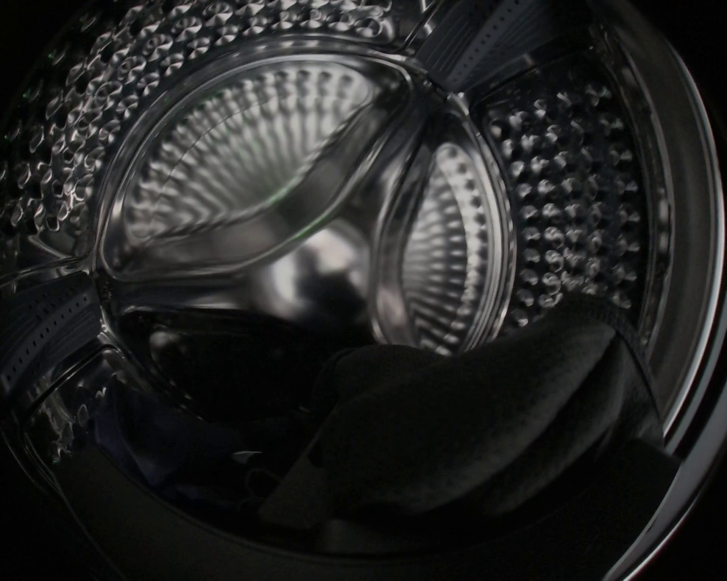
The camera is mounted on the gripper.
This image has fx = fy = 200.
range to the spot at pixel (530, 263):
20.8 cm
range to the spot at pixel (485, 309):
25.8 cm
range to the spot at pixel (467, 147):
18.4 cm
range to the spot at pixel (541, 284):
19.8 cm
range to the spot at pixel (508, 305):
24.4 cm
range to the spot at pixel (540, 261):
19.5 cm
